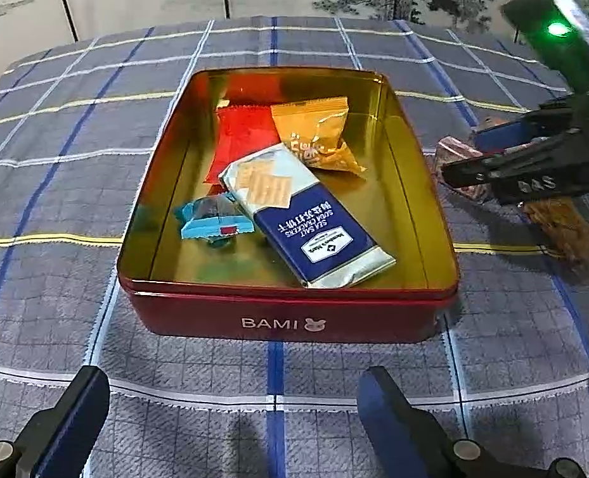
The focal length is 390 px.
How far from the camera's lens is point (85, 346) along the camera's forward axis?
0.198 meters

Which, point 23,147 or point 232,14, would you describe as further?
point 232,14

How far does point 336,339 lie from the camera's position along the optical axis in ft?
0.681

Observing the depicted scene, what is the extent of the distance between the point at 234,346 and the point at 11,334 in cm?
15.2

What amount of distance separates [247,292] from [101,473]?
0.397 feet

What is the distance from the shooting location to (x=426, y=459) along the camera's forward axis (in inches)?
2.83

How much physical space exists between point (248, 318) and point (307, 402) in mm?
53

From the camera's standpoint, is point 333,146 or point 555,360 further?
point 333,146

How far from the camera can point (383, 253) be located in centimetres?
23.3

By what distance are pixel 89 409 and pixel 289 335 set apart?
13.0cm

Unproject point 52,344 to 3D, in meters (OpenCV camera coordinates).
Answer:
(-0.146, 0.064, 0.198)

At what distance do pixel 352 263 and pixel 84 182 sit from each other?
23.3cm

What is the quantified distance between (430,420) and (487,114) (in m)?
0.405

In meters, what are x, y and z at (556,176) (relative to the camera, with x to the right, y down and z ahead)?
(0.135, -0.034, 0.165)

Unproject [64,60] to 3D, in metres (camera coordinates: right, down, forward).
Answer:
(-0.365, -0.308, 0.516)

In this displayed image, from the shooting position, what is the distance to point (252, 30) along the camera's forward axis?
1.761 ft

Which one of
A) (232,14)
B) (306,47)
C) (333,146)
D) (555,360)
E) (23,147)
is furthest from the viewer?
(232,14)

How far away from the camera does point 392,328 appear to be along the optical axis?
0.652 feet

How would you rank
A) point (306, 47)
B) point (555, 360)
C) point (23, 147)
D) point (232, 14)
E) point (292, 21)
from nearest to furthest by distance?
point (555, 360)
point (23, 147)
point (306, 47)
point (292, 21)
point (232, 14)

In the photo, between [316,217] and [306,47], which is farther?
[306,47]

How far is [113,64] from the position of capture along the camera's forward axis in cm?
47.3

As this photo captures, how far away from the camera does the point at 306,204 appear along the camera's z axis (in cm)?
25.0

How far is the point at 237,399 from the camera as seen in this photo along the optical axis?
0.614ft
